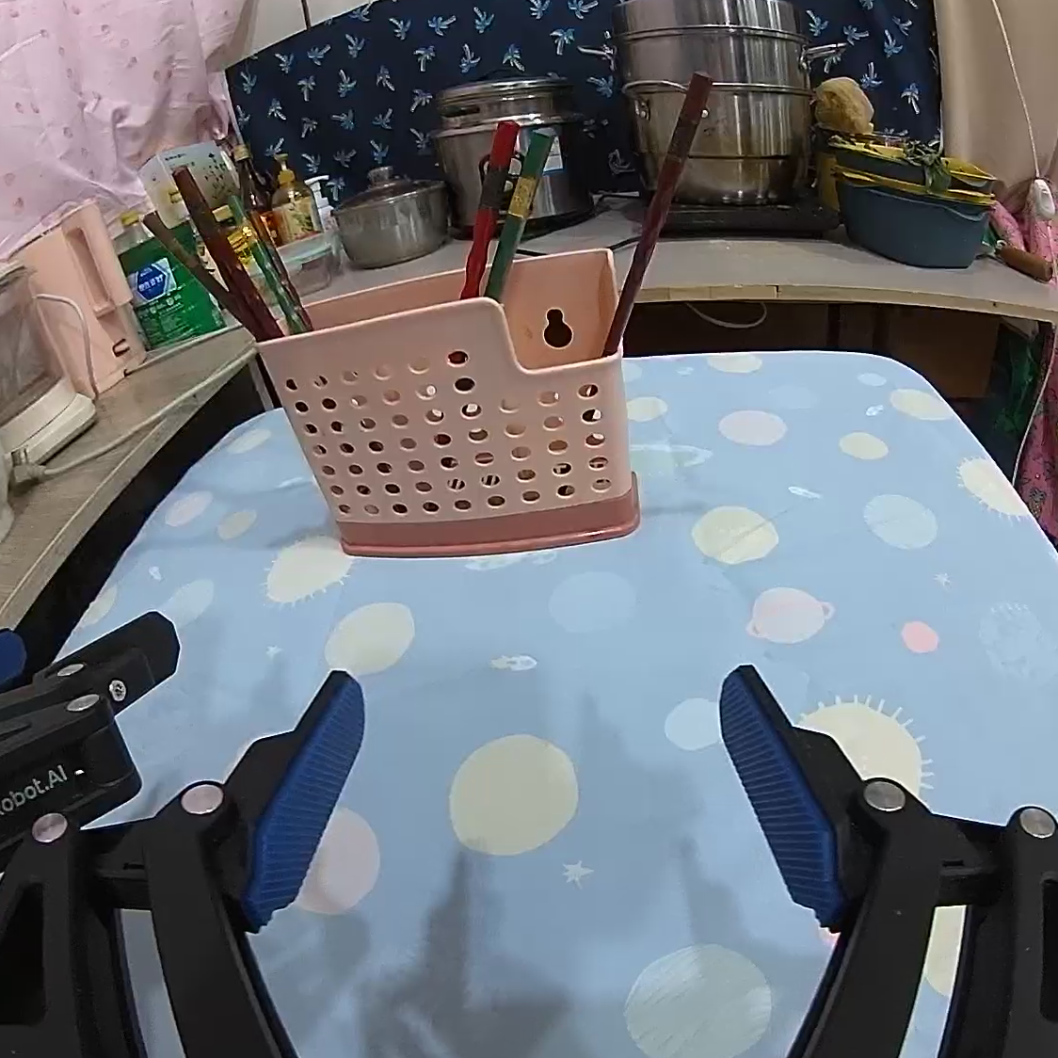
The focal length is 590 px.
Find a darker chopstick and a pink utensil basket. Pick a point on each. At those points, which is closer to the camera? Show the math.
Darker chopstick: pixel (692, 108), depth ≈ 17.7 cm
Pink utensil basket: pixel (452, 426), depth ≈ 28.3 cm
Depths: 17.7 < 28.3
Closer to the camera: darker chopstick
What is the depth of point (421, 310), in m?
0.241
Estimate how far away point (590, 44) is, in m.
0.787
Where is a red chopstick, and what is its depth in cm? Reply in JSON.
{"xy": [493, 189], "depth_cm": 20.8}
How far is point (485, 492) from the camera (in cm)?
30.9
